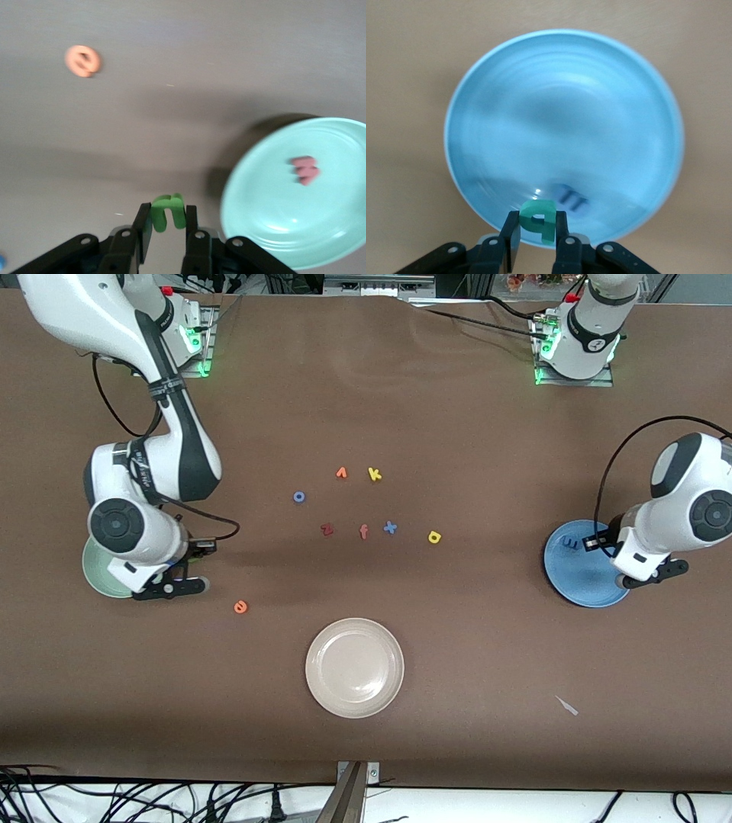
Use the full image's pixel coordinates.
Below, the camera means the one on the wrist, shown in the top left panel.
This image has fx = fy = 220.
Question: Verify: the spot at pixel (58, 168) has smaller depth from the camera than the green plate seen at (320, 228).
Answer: Yes.

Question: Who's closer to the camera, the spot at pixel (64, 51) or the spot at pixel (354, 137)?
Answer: spot at pixel (64, 51)

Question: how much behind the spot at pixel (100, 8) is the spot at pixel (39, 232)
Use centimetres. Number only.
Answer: 7.5

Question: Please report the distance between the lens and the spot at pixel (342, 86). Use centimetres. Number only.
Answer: 22.6

